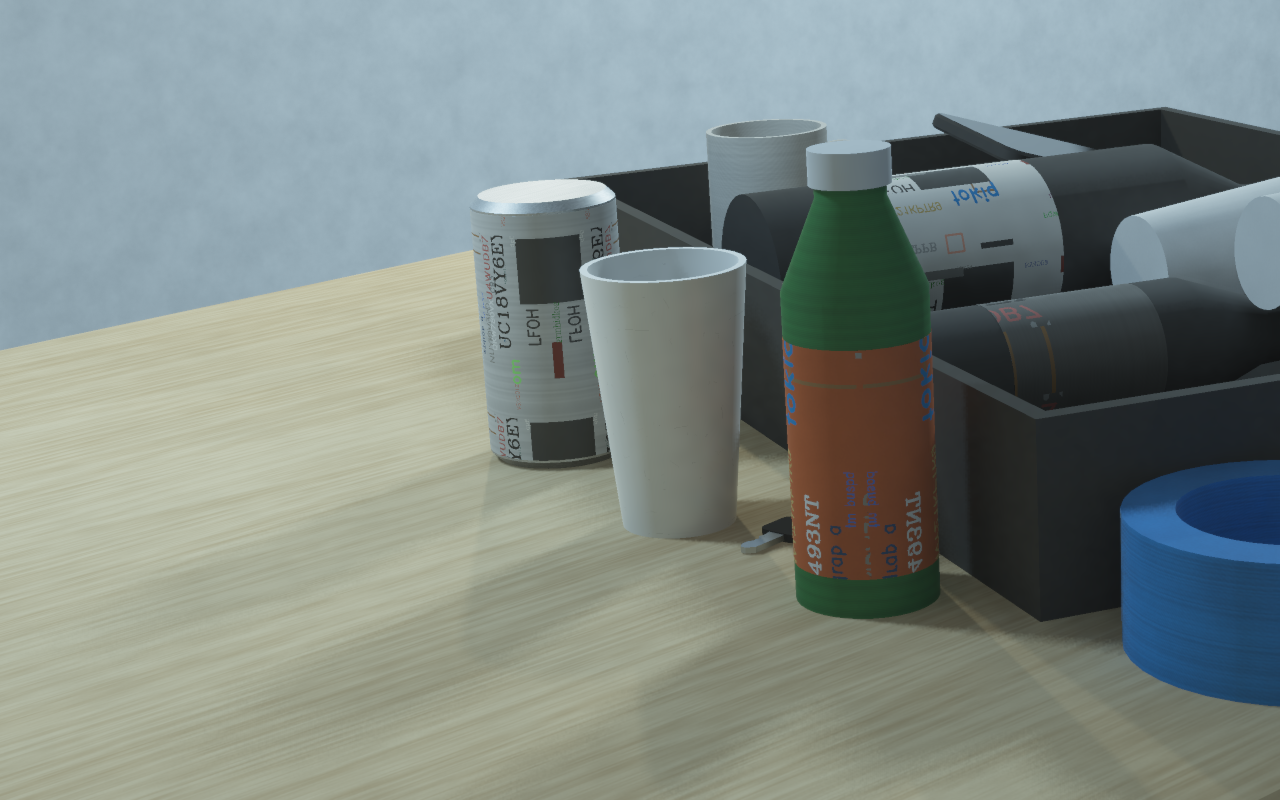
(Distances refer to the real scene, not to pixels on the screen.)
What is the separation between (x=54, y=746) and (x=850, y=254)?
31.9 centimetres

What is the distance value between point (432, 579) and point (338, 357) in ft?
1.294

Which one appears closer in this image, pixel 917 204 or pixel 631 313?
pixel 631 313

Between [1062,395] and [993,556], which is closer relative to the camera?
[993,556]

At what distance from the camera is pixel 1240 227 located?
3.454 ft

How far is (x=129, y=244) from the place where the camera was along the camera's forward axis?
3239 millimetres

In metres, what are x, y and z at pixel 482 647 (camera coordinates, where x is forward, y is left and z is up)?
(0.839, 0.057, -0.089)

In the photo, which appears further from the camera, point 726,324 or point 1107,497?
point 726,324

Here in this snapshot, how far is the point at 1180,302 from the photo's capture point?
1.037m

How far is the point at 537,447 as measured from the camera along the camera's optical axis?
104.6cm

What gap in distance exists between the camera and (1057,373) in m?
1.013

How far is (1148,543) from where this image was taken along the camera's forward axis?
2.494 feet

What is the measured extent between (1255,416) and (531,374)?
13.30 inches

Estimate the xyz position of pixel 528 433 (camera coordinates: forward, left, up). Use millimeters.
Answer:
(1045, 50, -15)

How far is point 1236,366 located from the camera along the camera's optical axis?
1049 millimetres

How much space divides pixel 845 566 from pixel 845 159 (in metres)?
0.146

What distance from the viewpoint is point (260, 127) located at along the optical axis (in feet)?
10.868
